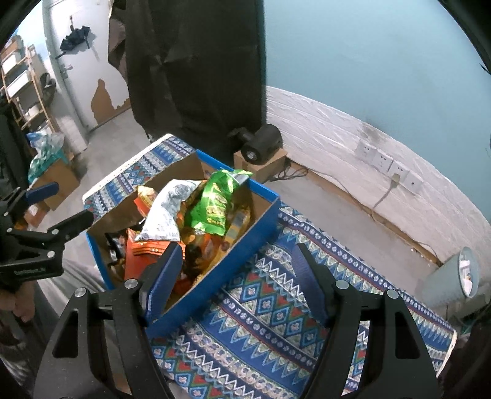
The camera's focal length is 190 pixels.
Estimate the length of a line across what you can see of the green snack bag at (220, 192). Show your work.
Actual span ≈ 10.6 cm
Edge pixels: (204, 230), (230, 171)
Span in the image = √((230 - 204)² + (230 - 171)²) = 64 px
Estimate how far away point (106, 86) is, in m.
1.56
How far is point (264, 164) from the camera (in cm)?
89.6
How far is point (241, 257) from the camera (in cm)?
29.7
